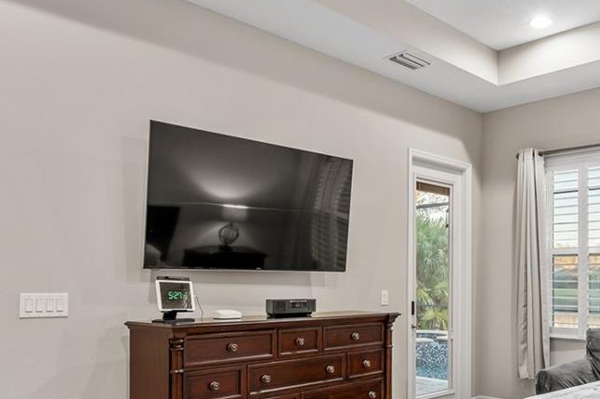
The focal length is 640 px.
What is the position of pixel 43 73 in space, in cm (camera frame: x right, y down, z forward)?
(-117, -58, 352)

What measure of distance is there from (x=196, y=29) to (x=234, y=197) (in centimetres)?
99

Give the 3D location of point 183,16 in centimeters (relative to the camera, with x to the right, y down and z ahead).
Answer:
(-60, -102, 403)

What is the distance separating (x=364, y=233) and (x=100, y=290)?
194cm

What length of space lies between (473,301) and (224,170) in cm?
273

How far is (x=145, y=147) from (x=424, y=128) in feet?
7.93

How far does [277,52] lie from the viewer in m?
4.44

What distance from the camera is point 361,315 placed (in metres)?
4.00

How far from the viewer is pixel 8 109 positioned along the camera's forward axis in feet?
11.1

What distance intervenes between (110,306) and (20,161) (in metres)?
0.81

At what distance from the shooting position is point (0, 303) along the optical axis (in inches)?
128

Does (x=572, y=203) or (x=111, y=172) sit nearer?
(x=111, y=172)

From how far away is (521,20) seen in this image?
4497 mm

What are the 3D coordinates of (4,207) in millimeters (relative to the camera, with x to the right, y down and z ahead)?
(-1303, 64, 3326)

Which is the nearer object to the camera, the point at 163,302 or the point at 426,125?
the point at 163,302

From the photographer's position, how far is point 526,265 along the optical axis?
201 inches

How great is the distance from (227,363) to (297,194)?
4.33ft

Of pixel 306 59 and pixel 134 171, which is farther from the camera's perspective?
pixel 306 59

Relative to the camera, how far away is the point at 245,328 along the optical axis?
3.44 meters

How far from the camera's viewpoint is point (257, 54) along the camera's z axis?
4344 mm

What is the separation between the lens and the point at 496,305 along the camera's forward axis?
17.8 feet
